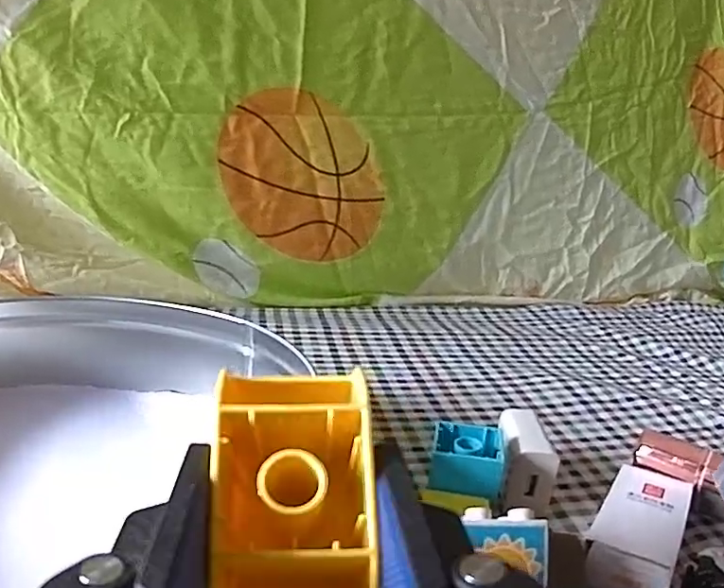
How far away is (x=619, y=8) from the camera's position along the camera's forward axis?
0.56 metres

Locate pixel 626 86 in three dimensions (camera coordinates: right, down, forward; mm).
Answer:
(308, -236, 585)

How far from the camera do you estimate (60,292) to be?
500 mm

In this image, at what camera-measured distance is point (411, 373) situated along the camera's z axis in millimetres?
431

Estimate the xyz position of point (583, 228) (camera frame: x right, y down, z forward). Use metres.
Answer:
(0.249, -0.074, 0.614)

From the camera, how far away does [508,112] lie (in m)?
0.55

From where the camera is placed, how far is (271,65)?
0.48 meters

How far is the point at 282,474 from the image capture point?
0.11 m

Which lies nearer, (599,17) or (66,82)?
(66,82)

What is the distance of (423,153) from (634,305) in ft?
1.06

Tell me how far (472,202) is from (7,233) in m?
0.45

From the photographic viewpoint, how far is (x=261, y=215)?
51.6cm

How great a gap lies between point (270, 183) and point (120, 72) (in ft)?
0.55

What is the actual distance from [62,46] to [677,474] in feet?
1.77

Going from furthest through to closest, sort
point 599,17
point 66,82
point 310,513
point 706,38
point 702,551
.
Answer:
point 706,38, point 599,17, point 66,82, point 702,551, point 310,513

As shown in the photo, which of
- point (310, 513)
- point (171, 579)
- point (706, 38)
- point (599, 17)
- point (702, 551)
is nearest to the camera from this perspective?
point (171, 579)

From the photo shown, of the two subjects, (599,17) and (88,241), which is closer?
(88,241)

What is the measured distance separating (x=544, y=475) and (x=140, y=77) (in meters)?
0.43

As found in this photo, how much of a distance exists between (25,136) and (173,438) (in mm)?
332

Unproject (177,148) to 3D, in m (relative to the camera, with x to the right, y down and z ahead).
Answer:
(-0.158, -0.128, 0.475)

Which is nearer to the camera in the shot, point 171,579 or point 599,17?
point 171,579

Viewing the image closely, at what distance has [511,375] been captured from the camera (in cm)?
43.7

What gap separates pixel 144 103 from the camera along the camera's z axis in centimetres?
45.6
